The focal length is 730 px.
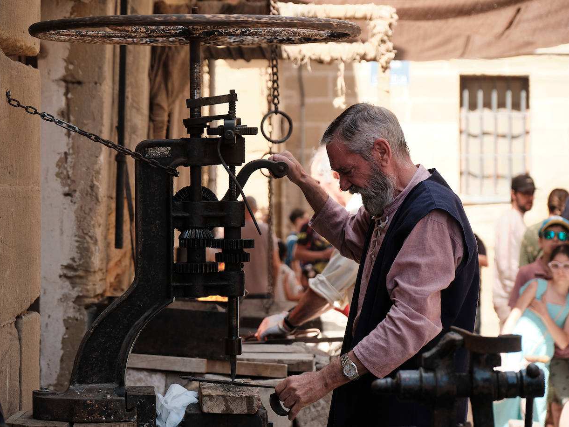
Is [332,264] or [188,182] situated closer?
[332,264]

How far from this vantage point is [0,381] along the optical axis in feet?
7.58

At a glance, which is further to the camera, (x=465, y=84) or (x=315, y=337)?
(x=465, y=84)

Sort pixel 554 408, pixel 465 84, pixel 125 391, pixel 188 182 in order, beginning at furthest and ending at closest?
pixel 465 84 → pixel 188 182 → pixel 554 408 → pixel 125 391

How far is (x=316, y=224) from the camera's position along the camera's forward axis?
289cm

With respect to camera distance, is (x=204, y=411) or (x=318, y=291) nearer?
(x=204, y=411)

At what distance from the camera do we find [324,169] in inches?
167

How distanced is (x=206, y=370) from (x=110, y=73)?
184 centimetres

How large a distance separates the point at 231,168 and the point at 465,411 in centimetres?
111

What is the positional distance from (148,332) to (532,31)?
301 centimetres

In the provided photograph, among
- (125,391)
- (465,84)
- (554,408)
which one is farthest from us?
(465,84)

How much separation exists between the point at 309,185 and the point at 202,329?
0.95 metres

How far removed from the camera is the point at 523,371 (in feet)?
4.97

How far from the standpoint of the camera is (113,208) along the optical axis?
171 inches

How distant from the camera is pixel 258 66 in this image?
688 cm

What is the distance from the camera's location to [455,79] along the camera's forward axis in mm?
10993

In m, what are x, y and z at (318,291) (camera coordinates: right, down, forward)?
(0.17, 0.39, 3.60)

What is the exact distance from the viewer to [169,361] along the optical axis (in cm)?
328

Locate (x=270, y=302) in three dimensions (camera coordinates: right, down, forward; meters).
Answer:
(-0.09, 0.56, 4.58)

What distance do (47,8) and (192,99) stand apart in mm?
2003

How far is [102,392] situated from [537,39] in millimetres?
3613

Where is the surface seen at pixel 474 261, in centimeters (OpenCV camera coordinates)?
(61, 15, 233)

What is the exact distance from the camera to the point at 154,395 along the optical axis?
217 cm
